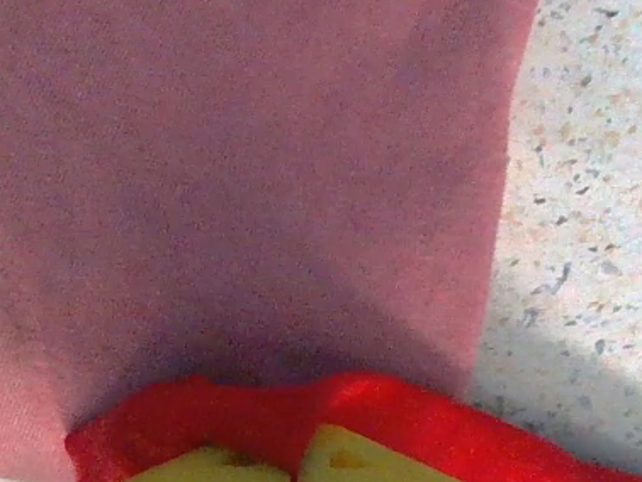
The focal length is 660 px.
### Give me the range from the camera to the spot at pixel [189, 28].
11.6 cm

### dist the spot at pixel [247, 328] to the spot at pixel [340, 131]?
4.0 cm

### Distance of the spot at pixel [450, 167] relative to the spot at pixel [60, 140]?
7.0 cm

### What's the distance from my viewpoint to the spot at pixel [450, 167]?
12.4 cm

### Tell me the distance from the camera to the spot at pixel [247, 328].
11.6 cm

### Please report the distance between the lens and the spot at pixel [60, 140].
11.0 cm

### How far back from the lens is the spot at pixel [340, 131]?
12.3 cm

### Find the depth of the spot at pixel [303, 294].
11.8 cm

